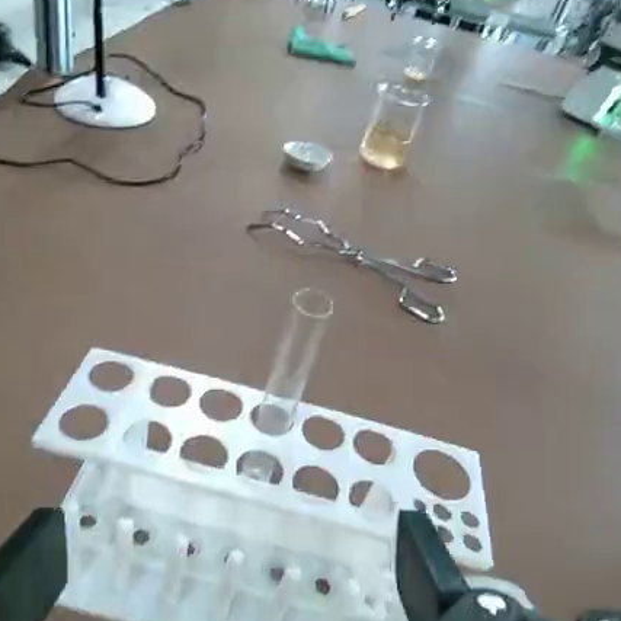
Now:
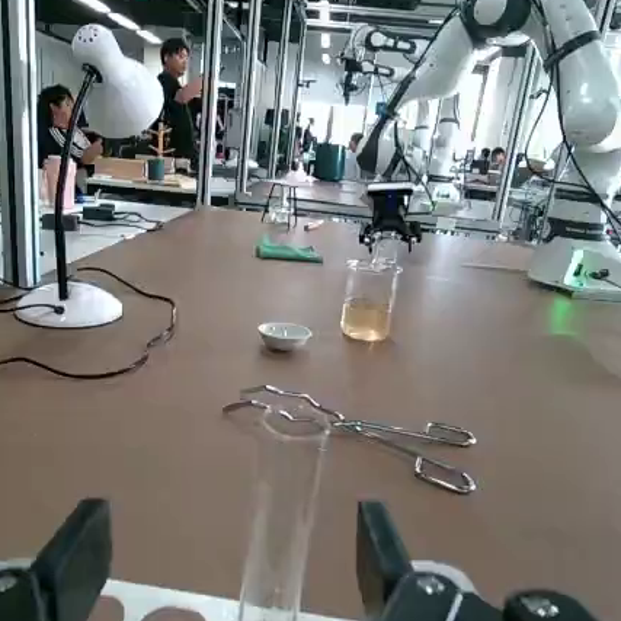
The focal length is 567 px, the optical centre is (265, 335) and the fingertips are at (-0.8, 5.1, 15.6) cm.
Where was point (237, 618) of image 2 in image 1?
[262, 401]
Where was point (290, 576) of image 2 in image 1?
[298, 385]
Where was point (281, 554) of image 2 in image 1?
[295, 368]
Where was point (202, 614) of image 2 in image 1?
[239, 395]
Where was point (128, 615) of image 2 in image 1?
[192, 392]
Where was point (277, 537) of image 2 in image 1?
[294, 357]
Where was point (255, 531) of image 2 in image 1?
[280, 351]
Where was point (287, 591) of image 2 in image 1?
[295, 389]
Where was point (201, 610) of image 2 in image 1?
[238, 393]
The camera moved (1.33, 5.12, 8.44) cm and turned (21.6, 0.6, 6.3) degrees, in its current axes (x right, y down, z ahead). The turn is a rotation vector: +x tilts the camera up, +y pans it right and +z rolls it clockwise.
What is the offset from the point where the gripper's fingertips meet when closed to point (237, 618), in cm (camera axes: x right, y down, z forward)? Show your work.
In image 1: (262, 401)
Lens distortion: small
Corrected for the turn = (262, 401) rotated by (-21.6, -0.6, -6.3) degrees = (276, 639)
Shift in x = 276 - 237 = 39 px
Pixels from centre = 276 - 265 = 11 px
Depth = (focal length * move right - pixels from centre * move ahead) / shift = (567 * 1.33 - 11 * 8.44) / 39 = (754.11 - 92.84) / 39 = 661.27 / 39 = 17.0 cm
Right of the camera = (x - centre x) * depth / focal length = (237 - 265) * 17.0 / 567 = -0.8 cm
Down from the camera = (y - centre y) * depth / focal length = (618 - 335) * 17.0 / 567 = 8.5 cm
Offset = (right, down, depth) - fingertips = (-0.8, 8.5, 17.0) - (-0.8, 5.1, 15.6) = (0.0, 3.4, 1.4) cm
Is that point where the fingertips would close? no
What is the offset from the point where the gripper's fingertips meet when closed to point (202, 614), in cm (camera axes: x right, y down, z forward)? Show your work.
In image 1: (239, 395)
Lens distortion: small
Corrected for the turn = (239, 395) rotated by (-21.6, -0.6, -6.3) degrees = (250, 635)
Shift in x = 250 - 202 = 48 px
Pixels from centre = 250 - 265 = -15 px
Depth = (focal length * move right - pixels from centre * move ahead) / shift = (567 * 1.33 - (-15) * 8.44) / 48 = (754.11 - (-126.6)) / 48 = 880.71 / 48 = 18.3 cm
Right of the camera ≈ -2.1 cm
Down from the camera ≈ 9.2 cm
Offset = (right, down, depth) - fingertips = (-2.1, 9.2, 18.3) - (-0.8, 5.1, 15.6) = (-1.3, 4.1, 2.7) cm
Is that point where the fingertips would close? no
